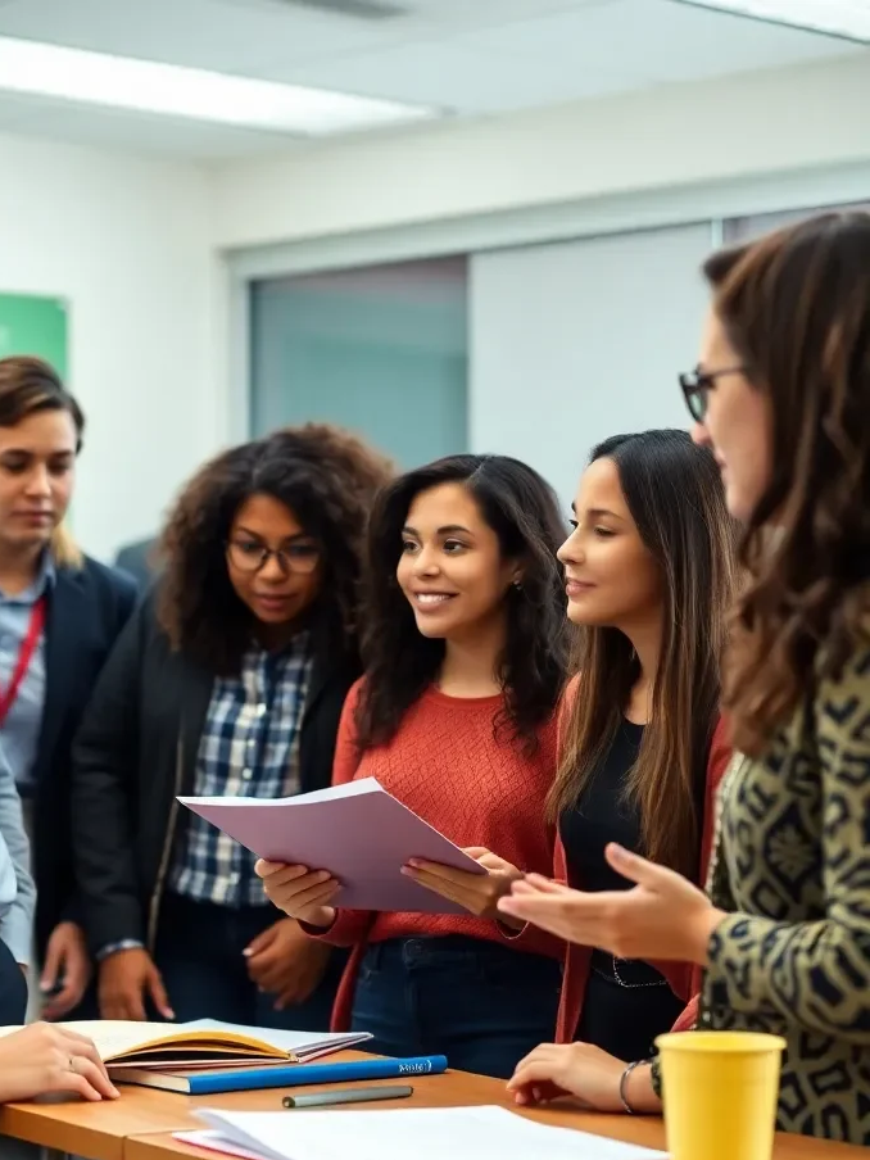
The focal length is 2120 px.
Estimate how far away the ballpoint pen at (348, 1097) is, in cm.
222.9
